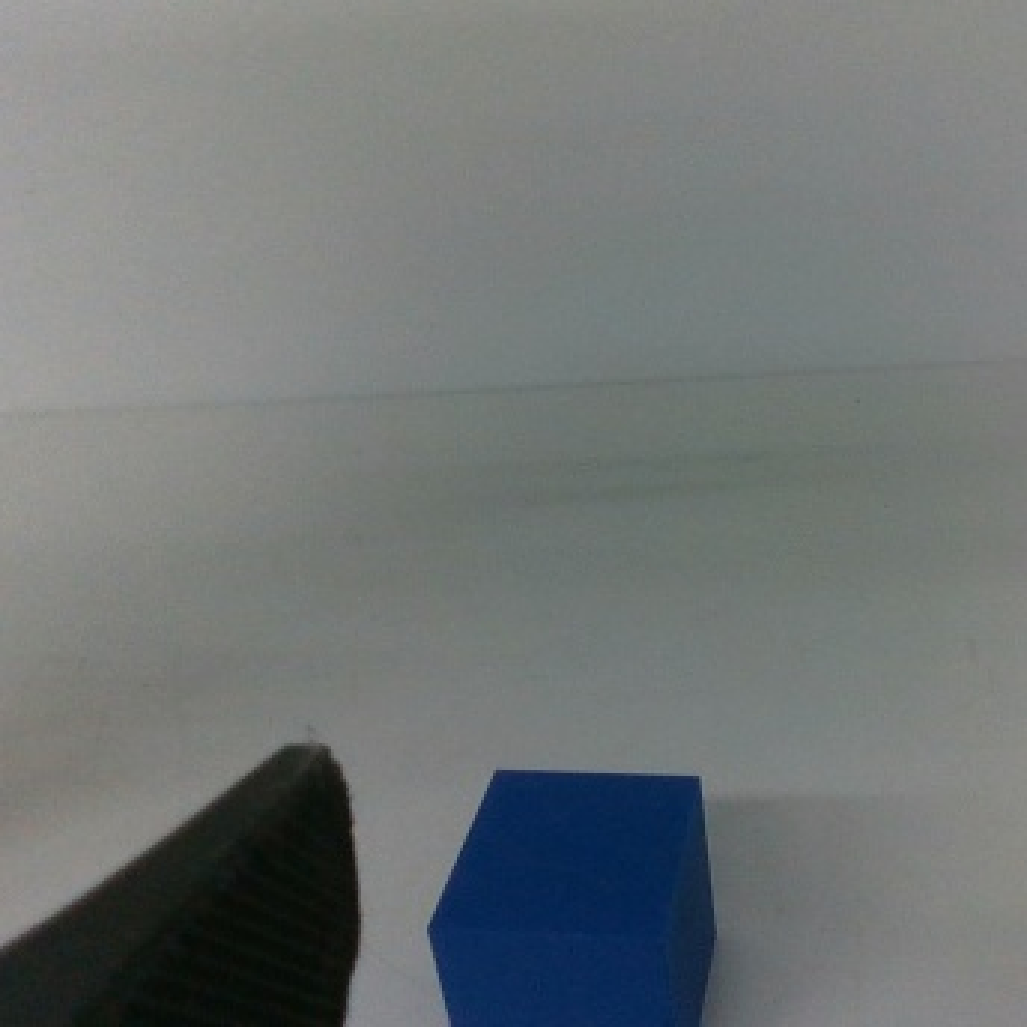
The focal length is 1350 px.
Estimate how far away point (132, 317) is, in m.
0.63
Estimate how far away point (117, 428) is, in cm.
64.0
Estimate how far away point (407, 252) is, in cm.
61.2
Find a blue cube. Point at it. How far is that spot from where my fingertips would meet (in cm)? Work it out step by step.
Where the fingertips would meet: pixel (756, 860), depth ≈ 11.9 cm
Blue cube: pixel (568, 932), depth ≈ 27.5 cm
Ahead = object depth − fingertip depth = 27.5 − 11.9 = 15.6 cm
Right of the fingertips ≈ -2.9 cm
Down from the fingertips ≈ 5.7 cm
Distance = √(ahead² + right² + down²) = √(15.6² + (-2.9)² + 5.7²) = 16.9 cm
